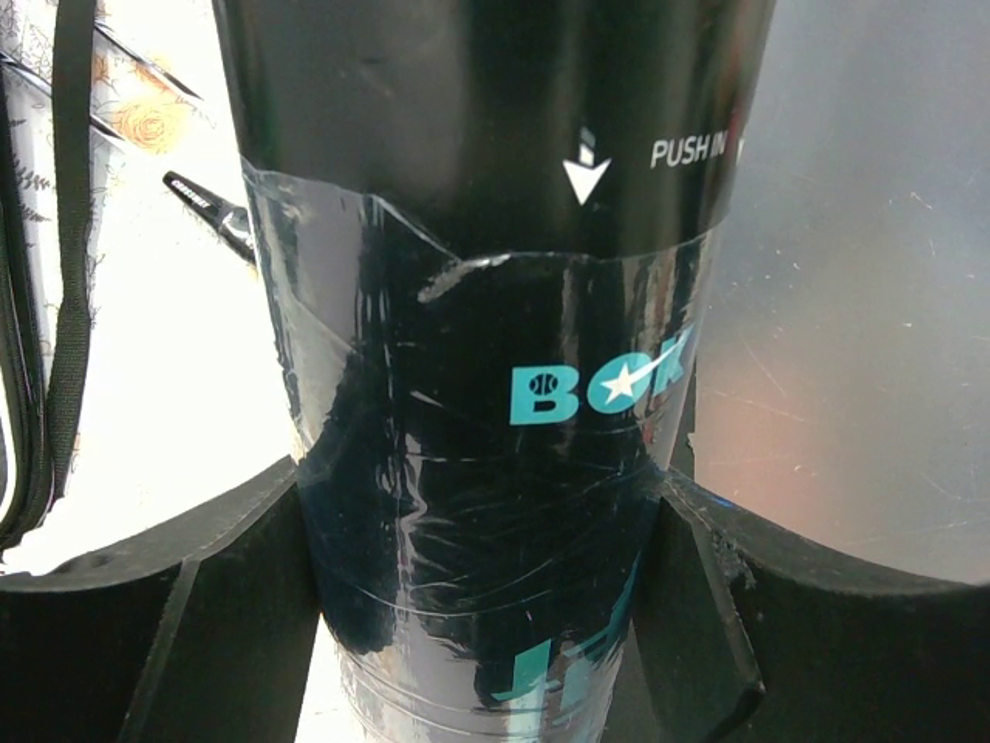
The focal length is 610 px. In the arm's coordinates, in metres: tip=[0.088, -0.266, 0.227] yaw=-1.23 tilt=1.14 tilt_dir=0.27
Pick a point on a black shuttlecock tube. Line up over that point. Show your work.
Black shuttlecock tube: at (489, 184)
Where the gripper would land: (477, 450)
Offset right in the image ≈ -0.014 m
Offset up in the image ≈ 0.010 m
Image right, in the arm's axes = (cos(yaw), sin(yaw)) = (cos(-1.23), sin(-1.23)) = (0.334, -0.942)
Image up, in the arm's axes = (-sin(yaw), cos(yaw)) = (0.942, 0.334)
Move = offset right × image right + offset up × image up = -0.014 × (0.334, -0.942) + 0.010 × (0.942, 0.334) = (0.005, 0.017) m
New position = tip + move = (0.088, -0.266) + (0.005, 0.017) = (0.093, -0.249) m
Length of the move = √(0.005² + 0.017²) = 0.018 m
Lined up already (within 0.02 m)? 0.018 < 0.02, so yes
